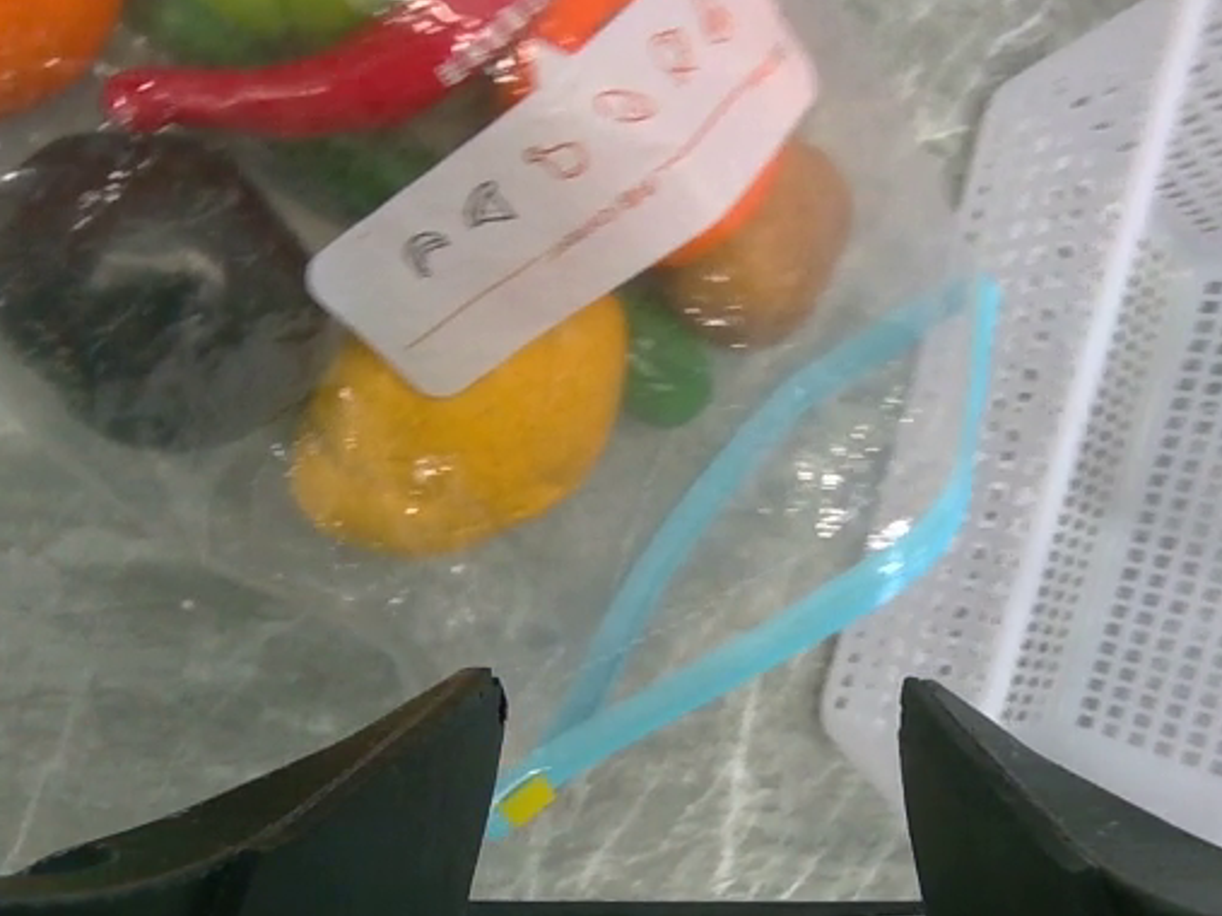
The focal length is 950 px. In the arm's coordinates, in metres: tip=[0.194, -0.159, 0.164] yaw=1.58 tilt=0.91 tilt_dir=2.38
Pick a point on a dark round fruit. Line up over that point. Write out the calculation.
Dark round fruit: at (138, 273)
Going straight down, the gripper lands at: (411, 557)
Error right in the image ≈ -0.052 m
Error up in the image ≈ 0.065 m
Image right, in the arm's axes = (cos(yaw), sin(yaw)) = (cos(1.58), sin(1.58)) = (-0.009, 1.000)
Image up, in the arm's axes = (-sin(yaw), cos(yaw)) = (-1.000, -0.009)
Move = error right * image right + error up * image up = -0.052 * (-0.009, 1.000) + 0.065 * (-1.000, -0.009) = (-0.065, -0.053) m
New position = tip + move = (0.194, -0.159) + (-0.065, -0.053) = (0.129, -0.212) m
Distance to move = sqrt((-0.065)^2 + (-0.053)^2) = 0.084 m
Lined up before the move (within 0.02 m)? 0.084 >= 0.02, so no
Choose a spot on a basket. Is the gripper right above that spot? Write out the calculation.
Basket: at (1199, 208)
Going straight down, the gripper lands at: (411, 557)
Error right in the image ≈ 0.401 m
Error up in the image ≈ 0.108 m
Image right, in the arm's axes = (cos(yaw), sin(yaw)) = (cos(1.58), sin(1.58)) = (-0.009, 1.000)
Image up, in the arm's axes = (-sin(yaw), cos(yaw)) = (-1.000, -0.009)
Move = error right * image right + error up * image up = 0.401 * (-0.009, 1.000) + 0.108 * (-1.000, -0.009) = (-0.112, 0.400) m
New position = tip + move = (0.194, -0.159) + (-0.112, 0.400) = (0.082, 0.241) m
Distance to move = sqrt((-0.112)^2 + 0.400^2) = 0.415 m
Lined up (within 0.02 m)? 0.415 >= 0.02, so no
